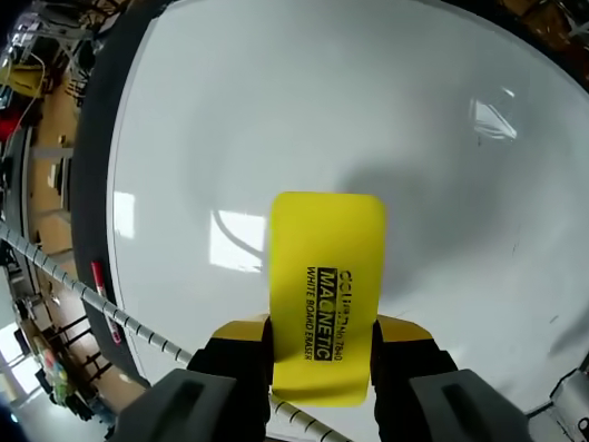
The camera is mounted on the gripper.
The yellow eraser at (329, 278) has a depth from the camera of 9 cm.
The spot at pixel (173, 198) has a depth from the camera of 20 cm.
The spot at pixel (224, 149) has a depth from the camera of 19 cm.
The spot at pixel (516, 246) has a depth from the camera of 15 cm.
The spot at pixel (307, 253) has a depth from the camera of 9 cm.
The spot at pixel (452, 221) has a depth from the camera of 16 cm.
